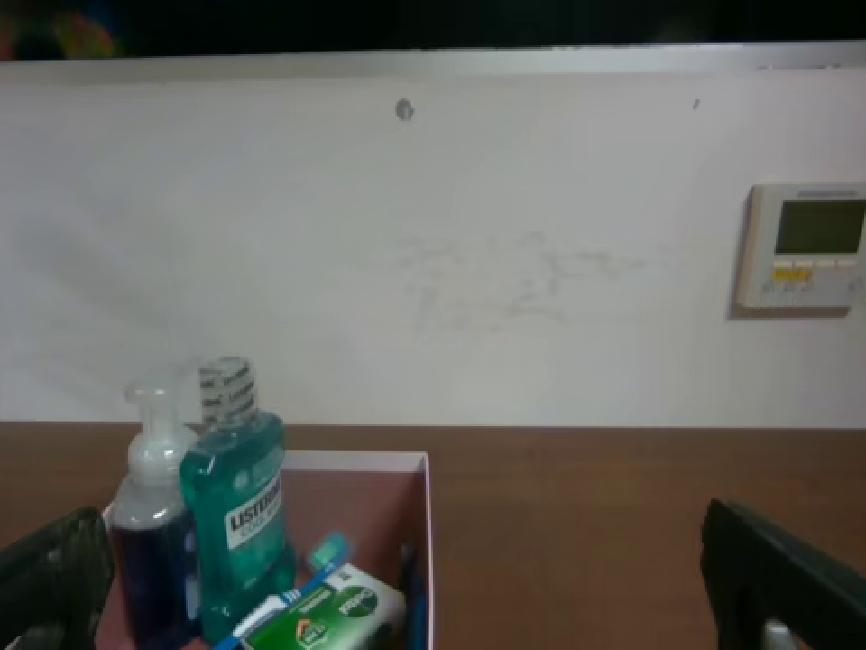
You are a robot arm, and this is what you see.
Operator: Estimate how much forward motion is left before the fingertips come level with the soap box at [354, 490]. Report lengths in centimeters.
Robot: 25.8cm
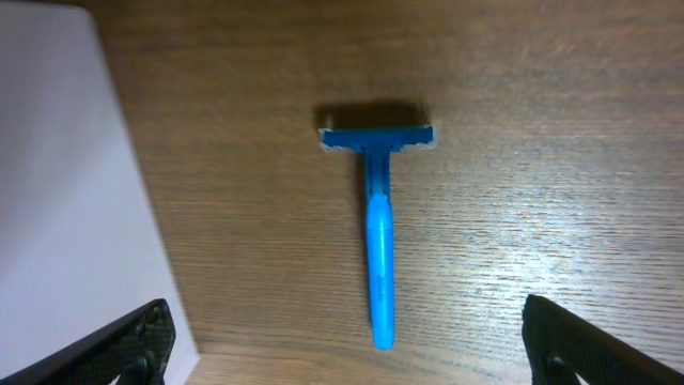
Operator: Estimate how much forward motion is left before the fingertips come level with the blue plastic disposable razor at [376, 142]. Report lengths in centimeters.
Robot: 5.2cm
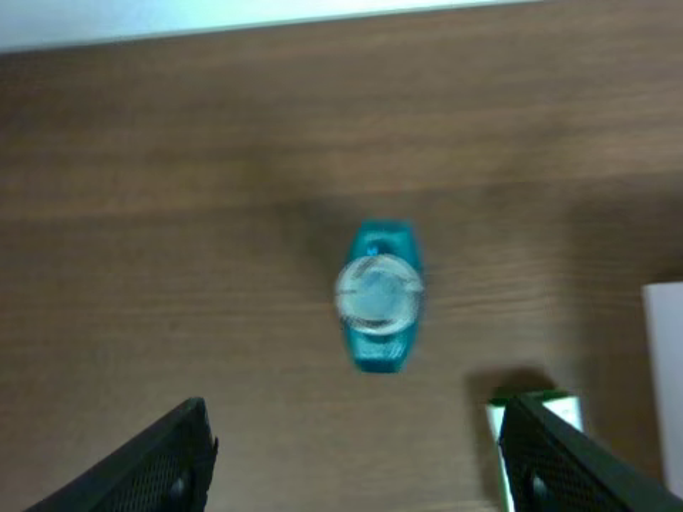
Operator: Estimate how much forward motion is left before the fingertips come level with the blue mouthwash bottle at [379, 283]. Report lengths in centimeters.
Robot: 8.5cm
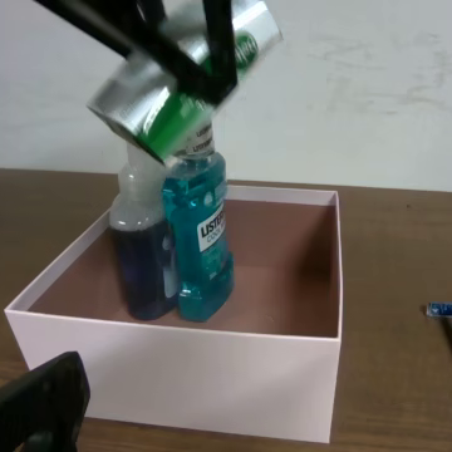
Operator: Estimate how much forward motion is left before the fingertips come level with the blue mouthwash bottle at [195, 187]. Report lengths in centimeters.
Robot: 21.3cm
